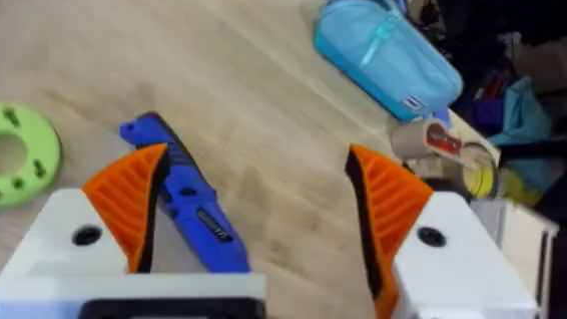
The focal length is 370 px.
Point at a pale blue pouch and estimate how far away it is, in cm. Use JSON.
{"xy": [386, 49], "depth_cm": 47.8}
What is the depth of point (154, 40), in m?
0.41
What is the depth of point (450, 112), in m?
0.64
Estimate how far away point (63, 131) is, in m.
0.36
